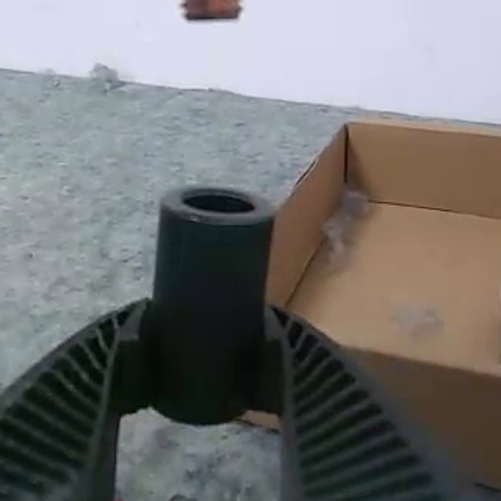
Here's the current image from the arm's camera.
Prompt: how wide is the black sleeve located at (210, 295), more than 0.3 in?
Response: Yes

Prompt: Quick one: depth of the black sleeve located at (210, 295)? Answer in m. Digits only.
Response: 0.110

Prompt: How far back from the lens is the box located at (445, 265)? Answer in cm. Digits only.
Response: 30.2

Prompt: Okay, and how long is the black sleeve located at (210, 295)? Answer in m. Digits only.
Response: 0.039

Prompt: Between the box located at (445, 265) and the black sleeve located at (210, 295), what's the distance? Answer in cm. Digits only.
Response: 21.3

